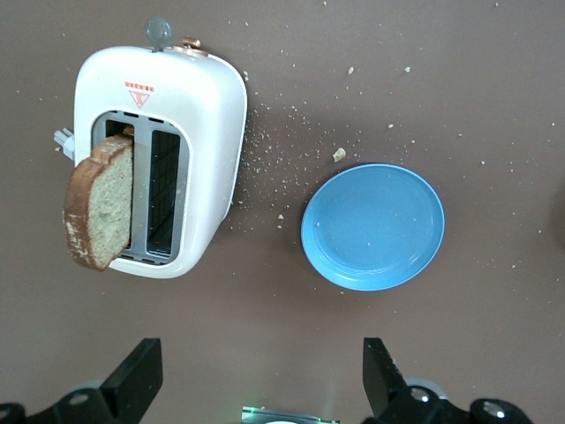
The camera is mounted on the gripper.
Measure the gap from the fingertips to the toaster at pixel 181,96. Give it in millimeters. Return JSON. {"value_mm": 215}
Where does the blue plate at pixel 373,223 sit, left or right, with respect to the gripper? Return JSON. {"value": "right"}
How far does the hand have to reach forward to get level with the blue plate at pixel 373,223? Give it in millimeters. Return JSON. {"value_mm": 332}
